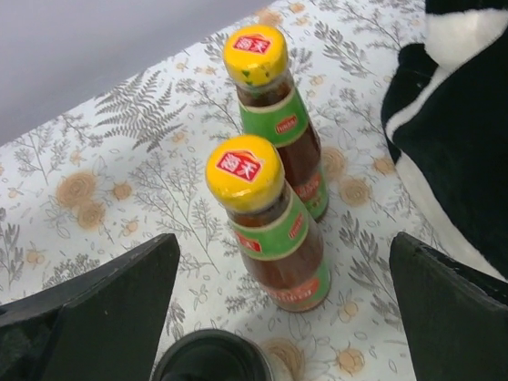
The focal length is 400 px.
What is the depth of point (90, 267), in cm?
37.0
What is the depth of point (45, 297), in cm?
8.7
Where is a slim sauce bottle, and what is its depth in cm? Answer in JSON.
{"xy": [273, 224], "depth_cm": 18.5}
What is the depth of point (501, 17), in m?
0.26
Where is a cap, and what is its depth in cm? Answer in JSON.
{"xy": [255, 46], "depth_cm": 19.5}
